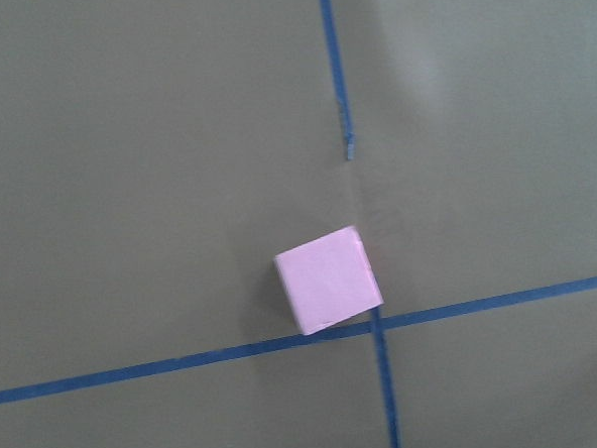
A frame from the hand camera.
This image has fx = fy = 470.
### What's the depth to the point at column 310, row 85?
41 cm

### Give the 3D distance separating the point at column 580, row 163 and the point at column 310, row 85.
26 cm

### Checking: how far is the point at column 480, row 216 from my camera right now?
41 cm

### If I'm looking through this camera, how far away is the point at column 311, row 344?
39 cm

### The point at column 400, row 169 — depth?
41 cm

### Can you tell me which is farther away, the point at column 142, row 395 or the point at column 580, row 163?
The point at column 580, row 163

